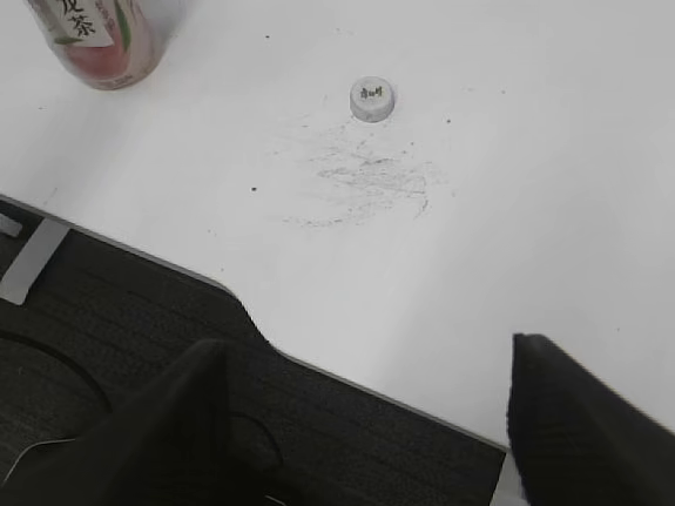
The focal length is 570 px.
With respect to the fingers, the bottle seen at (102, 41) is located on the left.
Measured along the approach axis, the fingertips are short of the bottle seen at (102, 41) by 29.9 cm.
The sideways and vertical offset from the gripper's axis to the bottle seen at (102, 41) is 16.6 cm left and 4.6 cm up.
